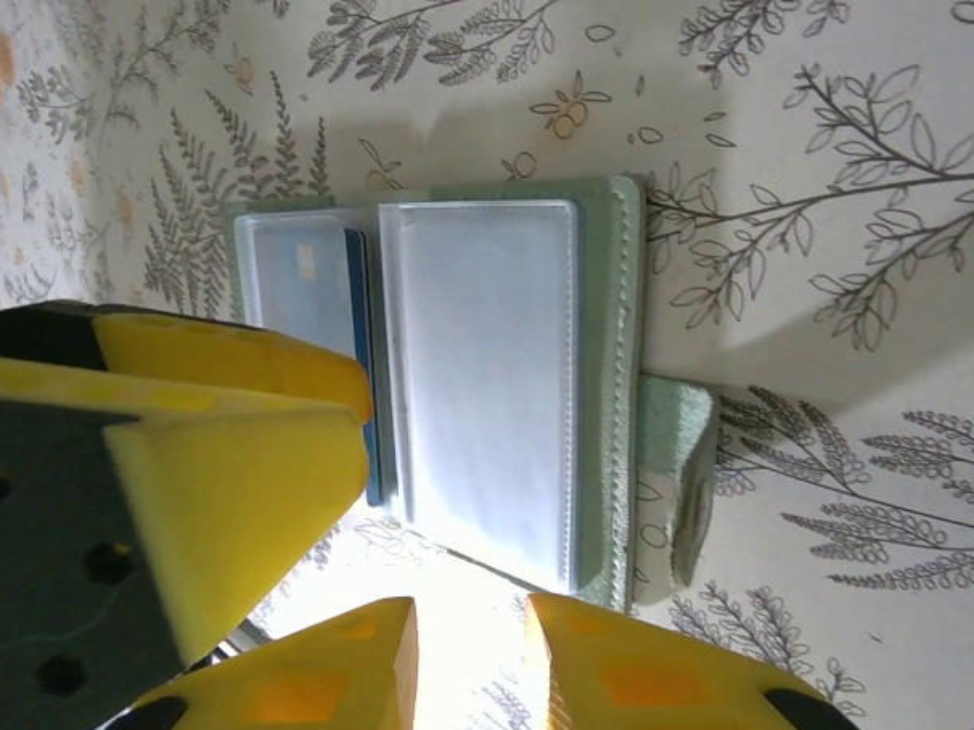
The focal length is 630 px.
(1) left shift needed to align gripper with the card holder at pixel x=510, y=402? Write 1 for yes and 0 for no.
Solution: 0
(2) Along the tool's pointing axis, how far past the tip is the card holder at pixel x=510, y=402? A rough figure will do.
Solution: Still 7 cm.
